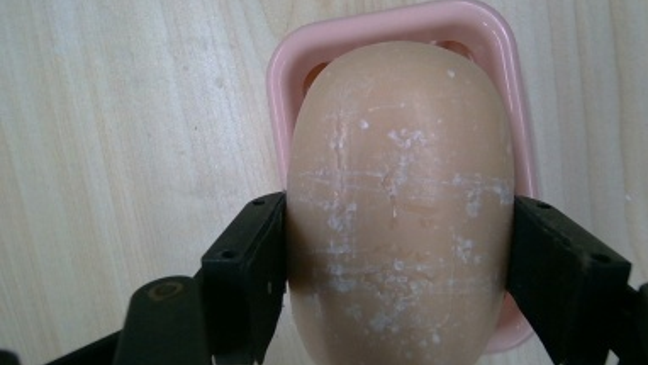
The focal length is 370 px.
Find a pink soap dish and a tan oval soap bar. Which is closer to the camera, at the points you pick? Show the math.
Pink soap dish: pixel (455, 24), depth ≈ 11.7 cm
Tan oval soap bar: pixel (401, 177), depth ≈ 7.6 cm
Depths: 7.6 < 11.7
Closer: tan oval soap bar
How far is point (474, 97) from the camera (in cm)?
8.1
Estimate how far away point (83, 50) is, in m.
0.16
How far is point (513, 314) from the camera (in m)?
0.12
